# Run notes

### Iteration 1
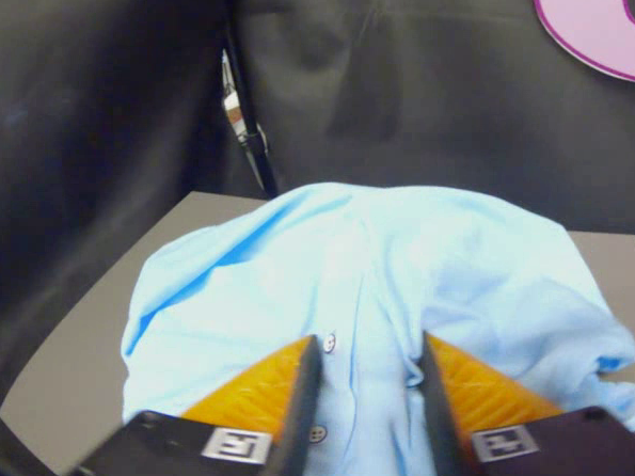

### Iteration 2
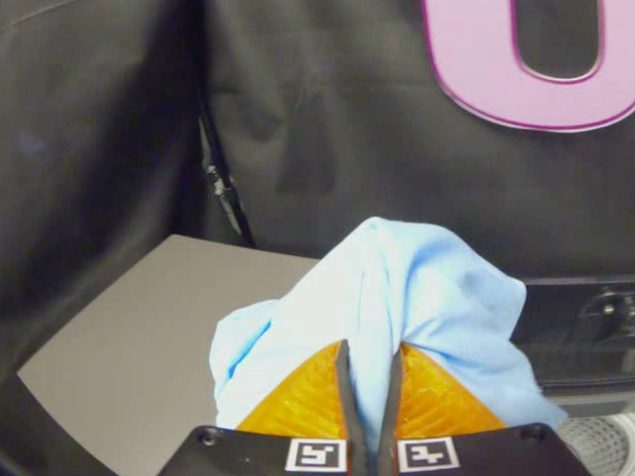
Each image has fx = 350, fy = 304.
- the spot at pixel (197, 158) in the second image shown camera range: 51.8 cm

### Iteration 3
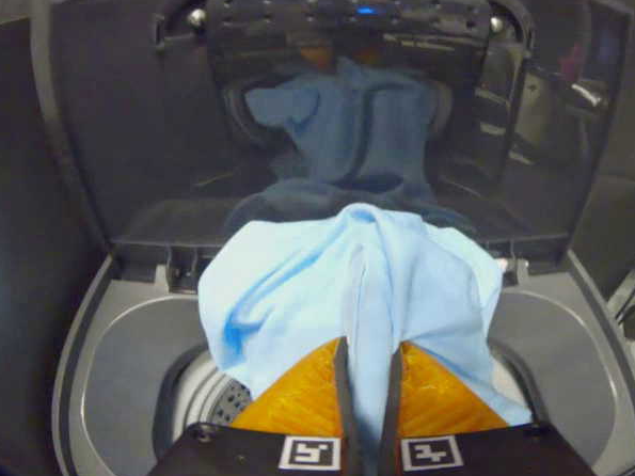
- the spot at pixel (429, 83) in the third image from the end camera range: 34.4 cm
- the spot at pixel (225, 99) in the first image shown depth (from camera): 37.9 cm
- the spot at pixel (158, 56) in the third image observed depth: 15.5 cm
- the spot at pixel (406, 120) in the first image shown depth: 38.9 cm
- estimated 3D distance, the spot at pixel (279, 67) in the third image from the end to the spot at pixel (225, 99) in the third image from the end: 7.7 cm
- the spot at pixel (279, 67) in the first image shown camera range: 36.7 cm
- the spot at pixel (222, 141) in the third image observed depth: 19.5 cm
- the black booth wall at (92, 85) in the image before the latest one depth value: 32.3 cm
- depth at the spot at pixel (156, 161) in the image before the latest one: 45.4 cm
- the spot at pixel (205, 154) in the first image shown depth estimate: 38.1 cm
